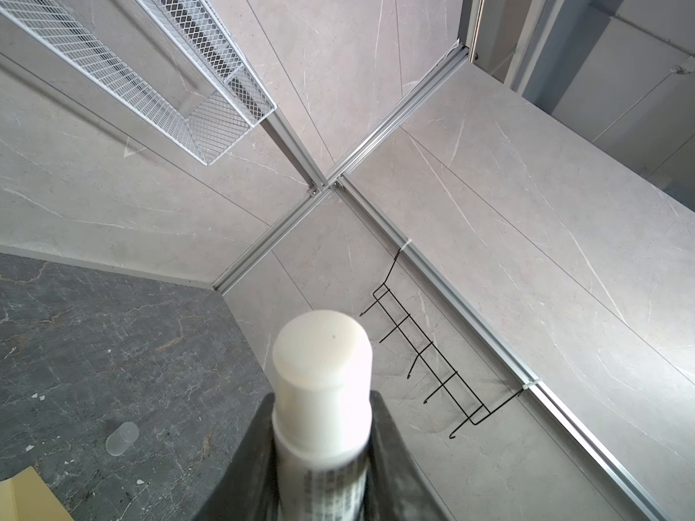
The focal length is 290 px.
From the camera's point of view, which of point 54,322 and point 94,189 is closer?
point 54,322

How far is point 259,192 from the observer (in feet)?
2.282

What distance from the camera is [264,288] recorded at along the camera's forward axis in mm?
847

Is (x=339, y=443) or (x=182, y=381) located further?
(x=182, y=381)

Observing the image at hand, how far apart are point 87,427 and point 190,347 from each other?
0.239 meters

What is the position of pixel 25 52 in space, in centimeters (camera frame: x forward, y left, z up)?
(27.8, 35.1, 21.2)

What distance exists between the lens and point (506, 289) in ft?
2.294

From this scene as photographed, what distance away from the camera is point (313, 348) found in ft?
0.212

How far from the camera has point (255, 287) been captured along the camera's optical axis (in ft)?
2.808

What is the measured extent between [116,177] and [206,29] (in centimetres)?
25.9

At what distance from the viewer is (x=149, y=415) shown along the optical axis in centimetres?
40.7

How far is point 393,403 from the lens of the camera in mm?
712

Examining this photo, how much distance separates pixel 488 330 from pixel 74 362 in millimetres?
735

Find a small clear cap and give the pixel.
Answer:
[122,439]

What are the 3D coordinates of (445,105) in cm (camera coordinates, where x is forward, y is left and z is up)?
(81.4, -26.8, 40.4)

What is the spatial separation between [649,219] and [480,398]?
1.620 ft

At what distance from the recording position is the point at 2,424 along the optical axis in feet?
0.882

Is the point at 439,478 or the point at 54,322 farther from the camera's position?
the point at 439,478
